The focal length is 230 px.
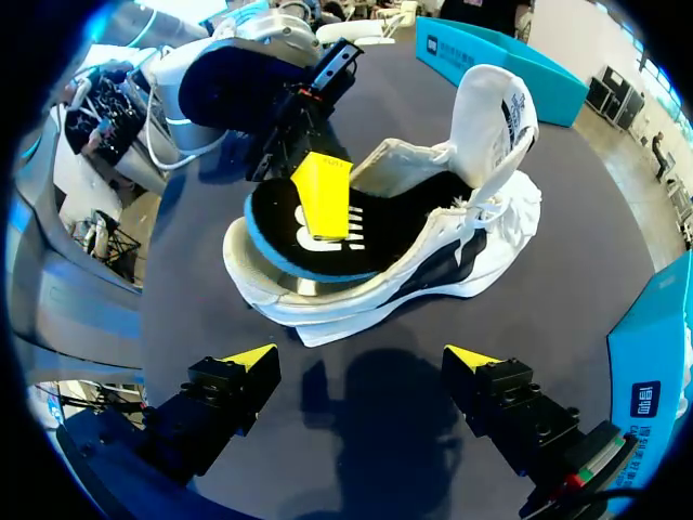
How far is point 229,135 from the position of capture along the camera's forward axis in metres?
0.34

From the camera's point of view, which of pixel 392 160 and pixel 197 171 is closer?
pixel 392 160

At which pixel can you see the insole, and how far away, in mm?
[272,217], 100 mm

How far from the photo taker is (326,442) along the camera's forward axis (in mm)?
161

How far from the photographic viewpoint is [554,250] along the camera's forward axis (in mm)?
205

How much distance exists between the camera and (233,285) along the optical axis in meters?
0.23

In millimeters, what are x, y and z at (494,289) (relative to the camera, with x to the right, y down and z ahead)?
(132, 23, 198)

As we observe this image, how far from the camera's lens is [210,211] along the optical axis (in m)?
0.27

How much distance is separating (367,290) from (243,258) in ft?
0.22

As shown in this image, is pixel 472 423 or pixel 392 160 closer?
pixel 472 423

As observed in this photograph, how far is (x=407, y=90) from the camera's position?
1.118ft

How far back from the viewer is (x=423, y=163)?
0.420ft

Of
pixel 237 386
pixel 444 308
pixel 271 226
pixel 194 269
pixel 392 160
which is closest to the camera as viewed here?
pixel 237 386

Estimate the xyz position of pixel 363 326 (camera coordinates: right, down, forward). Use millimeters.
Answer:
(1, 51, 190)

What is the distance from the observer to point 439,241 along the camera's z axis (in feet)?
0.37

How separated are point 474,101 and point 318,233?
0.11 metres

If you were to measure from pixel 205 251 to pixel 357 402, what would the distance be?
0.831 feet

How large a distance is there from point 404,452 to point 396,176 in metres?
0.23
